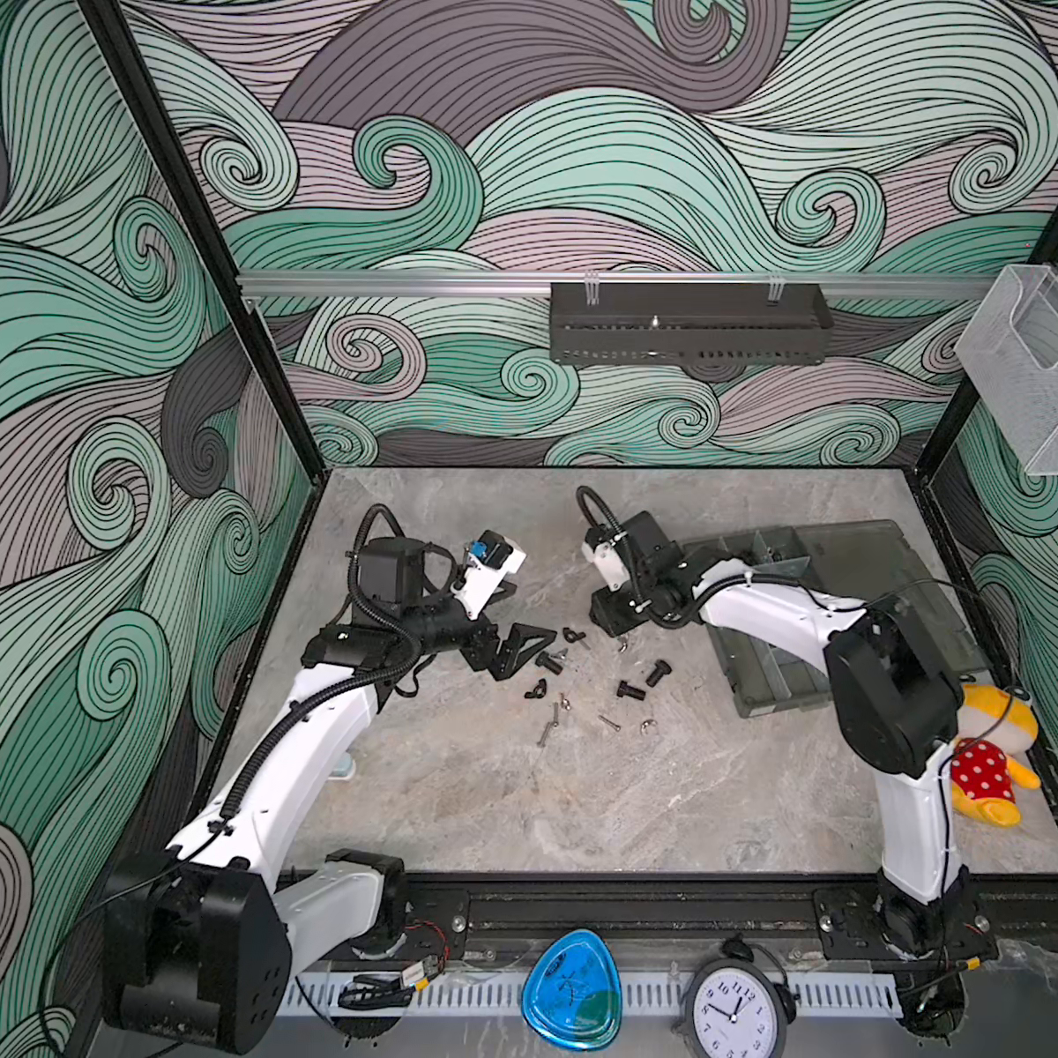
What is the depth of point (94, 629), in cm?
72.8
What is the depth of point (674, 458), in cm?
127.9
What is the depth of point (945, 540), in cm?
119.6
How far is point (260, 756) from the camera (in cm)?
47.3
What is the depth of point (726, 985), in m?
0.693
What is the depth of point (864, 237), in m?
0.933
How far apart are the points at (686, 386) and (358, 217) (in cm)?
58.9
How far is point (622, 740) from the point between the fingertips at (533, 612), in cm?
25.1
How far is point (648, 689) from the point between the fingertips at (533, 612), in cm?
25.8
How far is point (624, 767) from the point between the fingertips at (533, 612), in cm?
26.6
